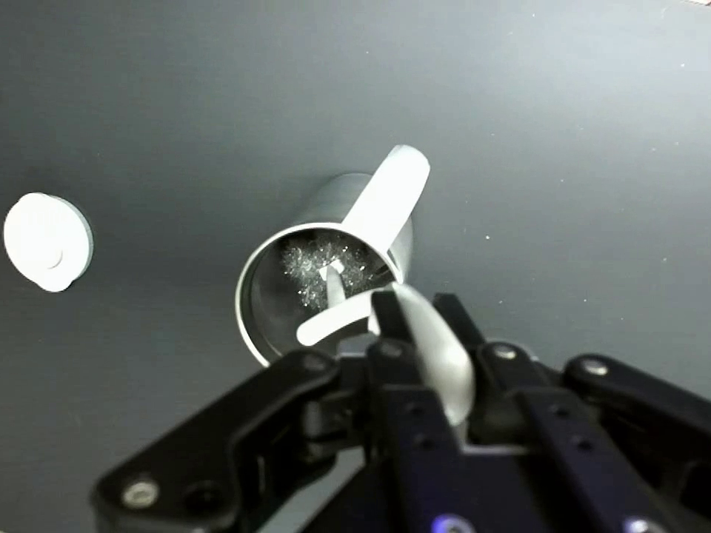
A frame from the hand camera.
Measured in 3D, the distance from the spot at column 173, row 462 to the spot at column 704, row 349 is 20.8 inches.
Between the spot at column 447, row 357 and the spot at column 704, row 349, the lens is nearest to the spot at column 447, row 357.
Judging by eye, the spot at column 438, row 303 is 6.5 inches from the camera.
From where the picture was taken, the spot at column 232, row 457 is about 3.5 inches away.
